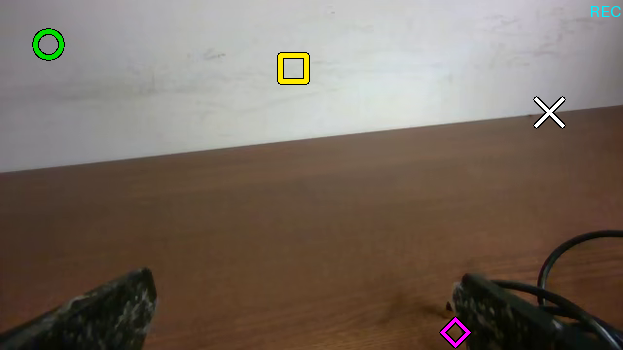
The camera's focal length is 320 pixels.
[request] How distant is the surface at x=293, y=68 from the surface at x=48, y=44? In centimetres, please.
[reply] approx 39.1 centimeters
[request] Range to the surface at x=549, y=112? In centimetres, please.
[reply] 71.5 centimeters from the camera.
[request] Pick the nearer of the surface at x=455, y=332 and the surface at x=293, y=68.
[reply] the surface at x=455, y=332
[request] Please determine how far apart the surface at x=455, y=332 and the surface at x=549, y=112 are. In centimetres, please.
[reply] They're about 67.7 centimeters apart.
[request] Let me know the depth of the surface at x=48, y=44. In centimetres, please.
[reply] Its depth is about 49.4 centimeters.
